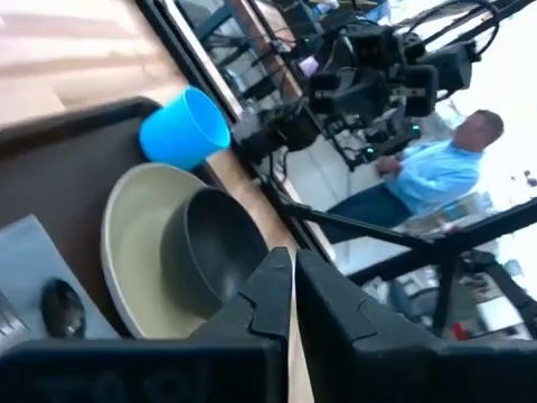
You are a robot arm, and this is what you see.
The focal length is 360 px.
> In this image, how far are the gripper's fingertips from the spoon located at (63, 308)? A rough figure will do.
9in
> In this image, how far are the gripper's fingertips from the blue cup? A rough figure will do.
14in
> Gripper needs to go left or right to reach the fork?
left
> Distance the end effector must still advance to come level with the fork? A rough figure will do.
4in
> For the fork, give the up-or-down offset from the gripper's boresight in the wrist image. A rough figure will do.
down: 4in
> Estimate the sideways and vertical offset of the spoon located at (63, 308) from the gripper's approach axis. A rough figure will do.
left: 6in, down: 4in
